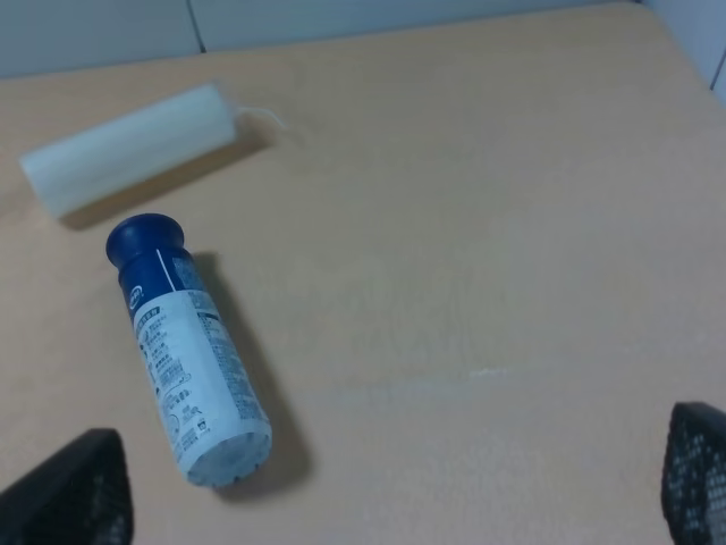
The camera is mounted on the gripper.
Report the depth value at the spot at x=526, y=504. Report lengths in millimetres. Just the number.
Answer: 355
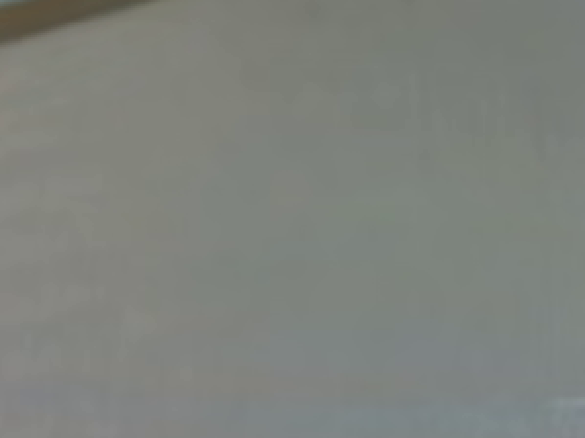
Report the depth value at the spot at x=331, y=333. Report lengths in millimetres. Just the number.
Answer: 420
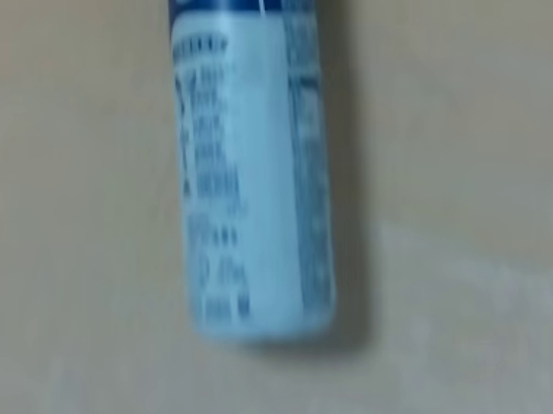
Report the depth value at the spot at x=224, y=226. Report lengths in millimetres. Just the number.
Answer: 278
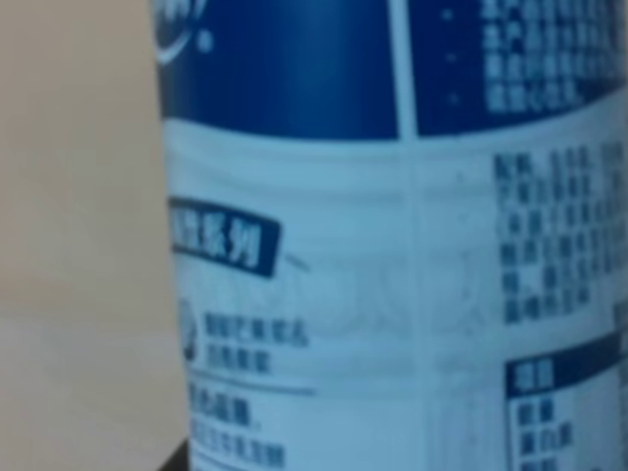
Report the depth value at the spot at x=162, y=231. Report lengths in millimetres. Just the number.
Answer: 243
